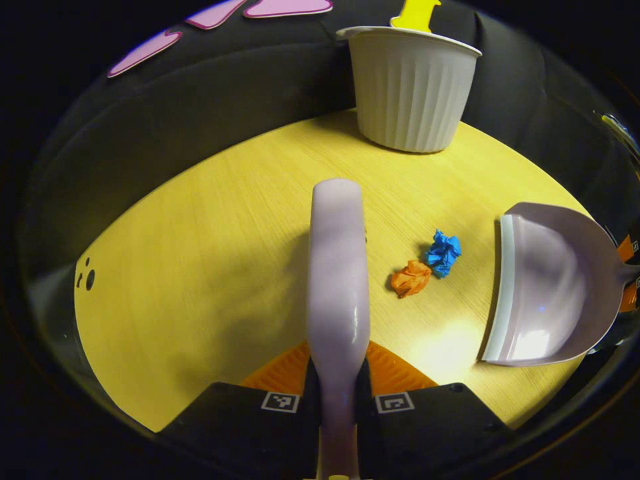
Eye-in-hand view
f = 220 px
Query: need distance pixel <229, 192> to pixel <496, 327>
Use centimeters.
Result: 36 centimeters.
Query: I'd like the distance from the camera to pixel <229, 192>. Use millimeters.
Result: 269 millimeters.
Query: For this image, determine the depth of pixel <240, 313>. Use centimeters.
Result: 18 centimeters.
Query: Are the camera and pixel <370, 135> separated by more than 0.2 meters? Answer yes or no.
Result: Yes.
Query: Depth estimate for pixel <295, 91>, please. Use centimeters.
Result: 28 centimeters.
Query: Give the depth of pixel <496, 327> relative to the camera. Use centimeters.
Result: 13 centimeters.
